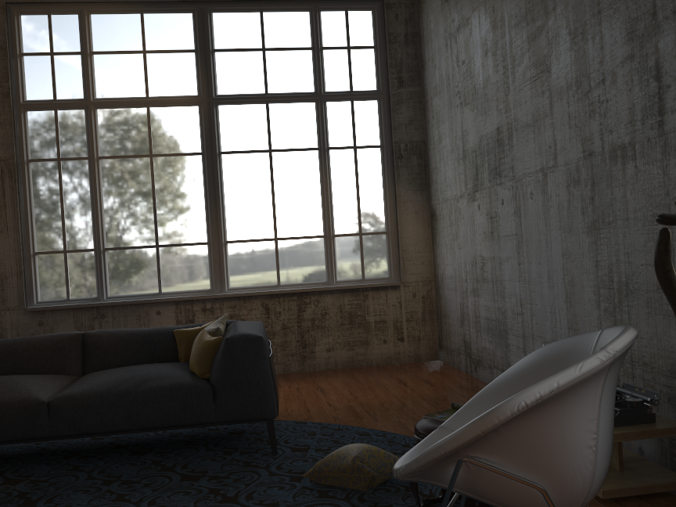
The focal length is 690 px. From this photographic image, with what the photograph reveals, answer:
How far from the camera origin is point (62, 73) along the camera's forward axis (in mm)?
7831

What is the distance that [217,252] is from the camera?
8.03m

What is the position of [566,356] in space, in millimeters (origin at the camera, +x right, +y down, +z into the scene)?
(831, 374, 2510)

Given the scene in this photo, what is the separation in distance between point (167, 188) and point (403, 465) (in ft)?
20.9

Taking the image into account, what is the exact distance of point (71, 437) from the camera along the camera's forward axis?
4524mm

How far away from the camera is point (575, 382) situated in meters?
1.86

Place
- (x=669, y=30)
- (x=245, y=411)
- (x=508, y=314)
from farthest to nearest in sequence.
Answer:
1. (x=508, y=314)
2. (x=245, y=411)
3. (x=669, y=30)

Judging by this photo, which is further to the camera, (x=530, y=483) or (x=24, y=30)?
(x=24, y=30)

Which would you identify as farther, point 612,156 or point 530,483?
point 612,156

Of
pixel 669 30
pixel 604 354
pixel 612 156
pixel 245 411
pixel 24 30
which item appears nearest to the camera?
pixel 604 354

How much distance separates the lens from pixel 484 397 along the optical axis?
2660 mm

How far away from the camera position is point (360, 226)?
8271 millimetres

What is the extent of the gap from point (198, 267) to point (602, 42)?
5141mm

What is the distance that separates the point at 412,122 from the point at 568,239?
381cm

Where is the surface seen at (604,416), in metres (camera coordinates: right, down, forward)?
(0.79, 0.48, 2.04)

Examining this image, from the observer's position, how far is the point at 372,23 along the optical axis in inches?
328

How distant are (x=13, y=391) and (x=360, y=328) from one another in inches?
170

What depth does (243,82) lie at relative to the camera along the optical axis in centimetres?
812

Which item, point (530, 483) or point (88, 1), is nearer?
point (530, 483)

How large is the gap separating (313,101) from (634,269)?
4.99m

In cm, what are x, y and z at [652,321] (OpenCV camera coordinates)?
(179, 38, 393)

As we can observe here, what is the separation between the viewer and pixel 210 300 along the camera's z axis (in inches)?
313

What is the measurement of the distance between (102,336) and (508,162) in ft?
11.8
